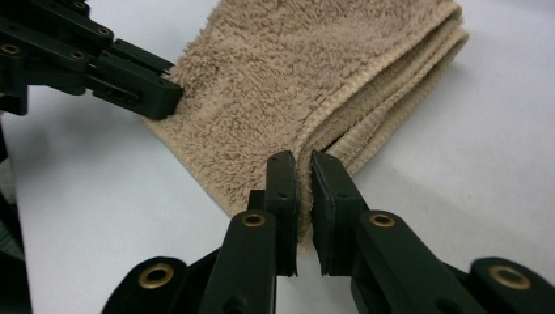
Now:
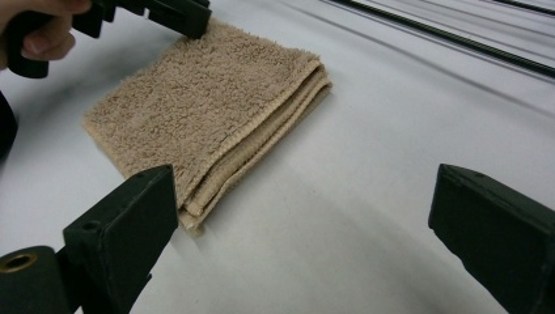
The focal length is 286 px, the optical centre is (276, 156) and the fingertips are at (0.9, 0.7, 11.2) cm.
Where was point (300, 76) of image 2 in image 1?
[425, 25]
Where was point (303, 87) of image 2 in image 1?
[426, 42]
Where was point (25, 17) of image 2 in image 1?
out of view
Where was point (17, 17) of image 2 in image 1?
out of view
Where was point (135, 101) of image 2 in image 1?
[201, 88]
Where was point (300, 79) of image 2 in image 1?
[425, 28]
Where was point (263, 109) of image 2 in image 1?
[367, 66]
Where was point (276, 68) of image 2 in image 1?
[381, 21]
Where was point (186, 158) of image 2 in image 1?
[273, 152]
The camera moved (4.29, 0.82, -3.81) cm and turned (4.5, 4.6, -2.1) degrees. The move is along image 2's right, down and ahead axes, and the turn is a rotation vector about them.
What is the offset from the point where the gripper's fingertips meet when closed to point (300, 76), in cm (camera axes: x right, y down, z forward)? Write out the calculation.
Match in image 1: (425, 25)
Lens distortion: small
Corrected for the turn = (425, 25) rotated by (-4.5, -4.6, 2.1) degrees = (397, 60)
Shift in x = 397 − 300 = 97 px
Pixels from centre = 397 − 276 = 121 px
Depth = (focal length × move right − pixels from centre × move ahead) ÷ shift = (286 × 4.29 − 121 × (-3.81)) ÷ 97 = (1226.94 − (-461.01)) ÷ 97 = 1687.95 ÷ 97 = 17.4 cm
Right of the camera = (x − centre x) × depth ÷ focal length = (300 − 276) × 17.4 ÷ 286 = 1.5 cm
Down from the camera = (y − centre y) × depth ÷ focal length = (76 − 156) × 17.4 ÷ 286 = -4.9 cm
Offset = (right, down, depth) − fingertips = (1.5, -4.9, 17.4) − (0.9, 0.7, 11.2) = (0.6, -5.6, 6.2) cm
Between the fingers? no
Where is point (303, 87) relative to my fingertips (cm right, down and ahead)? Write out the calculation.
Match in image 1: (426, 42)
Lens distortion: small
Corrected for the turn = (426, 42) rotated by (-4.5, -4.6, 2.1) degrees = (398, 76)
Shift in x = 398 − 303 = 95 px
Pixels from centre = 398 − 276 = 122 px
Depth = (focal length × move right − pixels from centre × move ahead) ÷ shift = (286 × 4.29 − 122 × (-3.81)) ÷ 95 = (1226.94 − (-464.82)) ÷ 95 = 1691.76 ÷ 95 = 17.8 cm
Right of the camera = (x − centre x) × depth ÷ focal length = (303 − 276) × 17.8 ÷ 286 = 1.7 cm
Down from the camera = (y − centre y) × depth ÷ focal length = (87 − 156) × 17.8 ÷ 286 = -4.3 cm
Offset = (right, down, depth) − fingertips = (1.7, -4.3, 17.8) − (0.9, 0.7, 11.2) = (0.8, -5.0, 6.6) cm
Between the fingers? no
